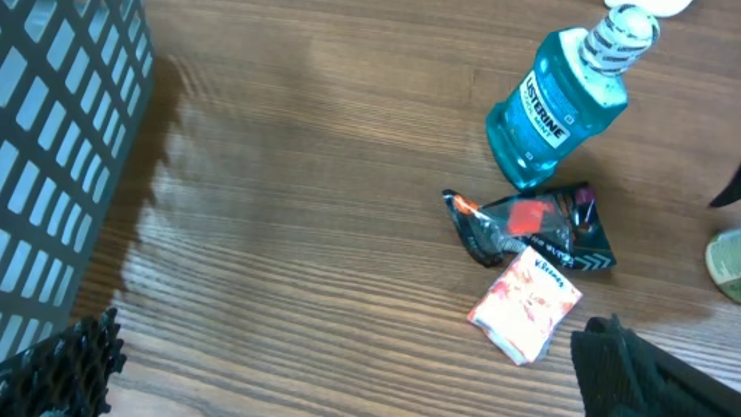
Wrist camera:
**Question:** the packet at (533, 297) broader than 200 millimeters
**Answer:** nope

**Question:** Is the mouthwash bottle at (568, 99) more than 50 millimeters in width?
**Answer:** yep

